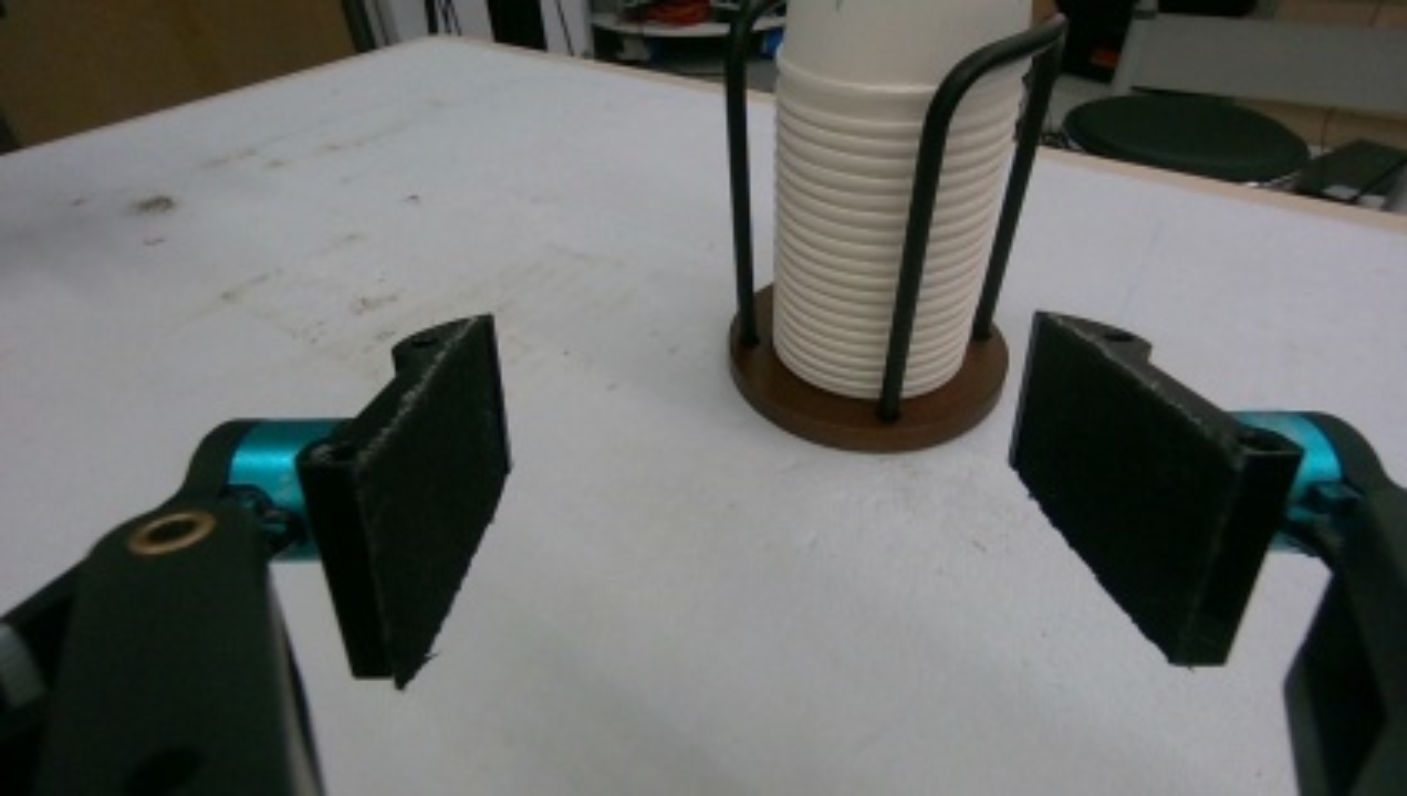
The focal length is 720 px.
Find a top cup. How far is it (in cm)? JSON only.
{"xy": [867, 41], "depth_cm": 18.5}
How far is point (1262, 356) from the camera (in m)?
0.280
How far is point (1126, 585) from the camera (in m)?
0.086
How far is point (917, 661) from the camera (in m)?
0.189
